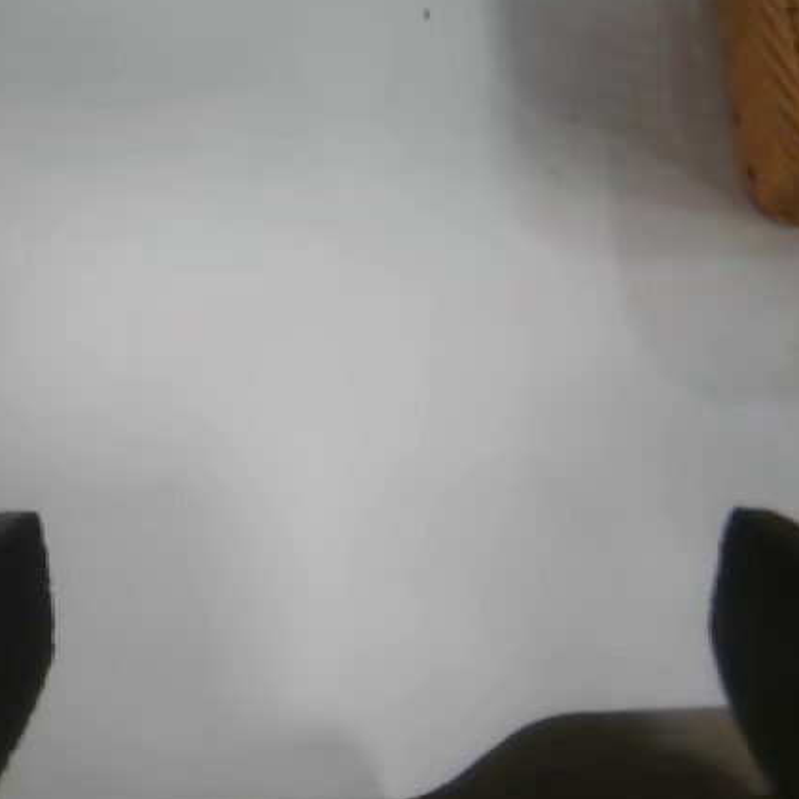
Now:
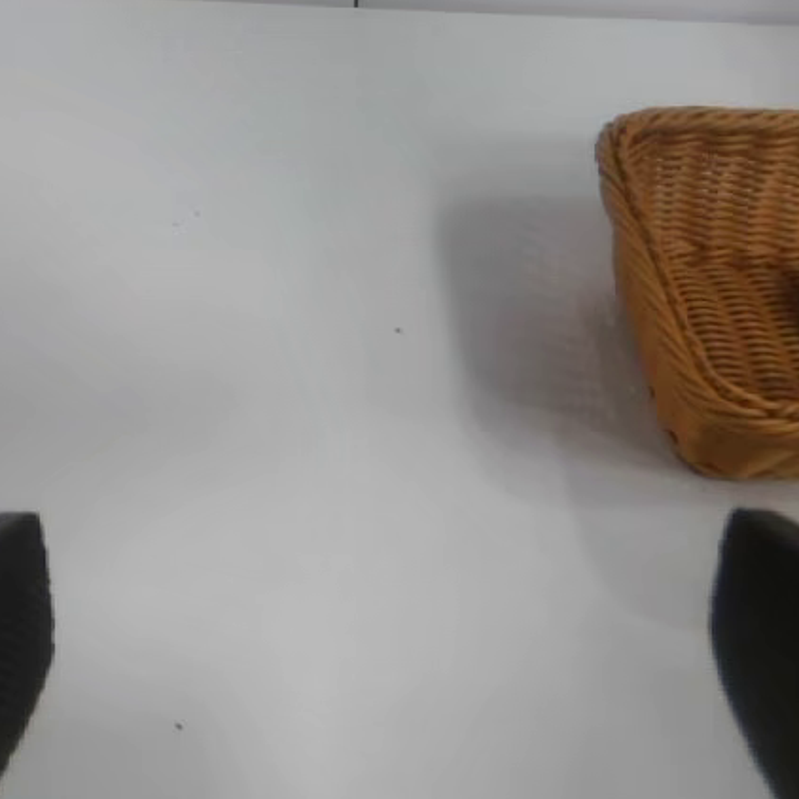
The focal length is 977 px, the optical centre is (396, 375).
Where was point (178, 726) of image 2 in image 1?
[172, 497]
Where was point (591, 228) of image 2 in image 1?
out of view
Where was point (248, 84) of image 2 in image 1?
out of view
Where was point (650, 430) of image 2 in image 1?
[722, 161]
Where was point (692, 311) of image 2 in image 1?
[797, 4]
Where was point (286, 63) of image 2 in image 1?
out of view
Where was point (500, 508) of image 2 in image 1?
[537, 254]
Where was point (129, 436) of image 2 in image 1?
[100, 148]
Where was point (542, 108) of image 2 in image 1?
out of view
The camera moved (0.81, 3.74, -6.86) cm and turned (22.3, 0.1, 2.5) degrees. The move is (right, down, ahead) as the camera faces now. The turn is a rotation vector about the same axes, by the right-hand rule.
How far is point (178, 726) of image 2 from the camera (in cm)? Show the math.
Match in image 1: (172, 497)
Lens distortion: small
With the camera's turn undone = (172, 497) rotated by (-22.3, -0.1, -2.5) degrees = (154, 938)
Parallax in y = 938 − 726 = 212 px
Pixels from centre = 938 − 375 = 563 px
Depth = (focal length × move down − pixels from centre × move ahead) / parallax = (977 × 3.74 − 563 × (-6.86)) / 212 = (3653.98 − (-3862.18)) / 212 = 7516.16 / 212 = 35.5 cm
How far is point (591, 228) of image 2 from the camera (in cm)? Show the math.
Match in image 1: out of view, so can't triangulate
Depth ≈ 54.2 cm
